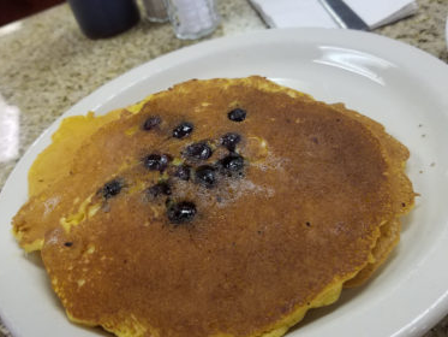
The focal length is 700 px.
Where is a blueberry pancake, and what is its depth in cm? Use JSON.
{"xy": [214, 214], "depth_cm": 36.2}
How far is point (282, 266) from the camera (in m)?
0.342
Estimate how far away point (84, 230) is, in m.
0.377
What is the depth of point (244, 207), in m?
0.362
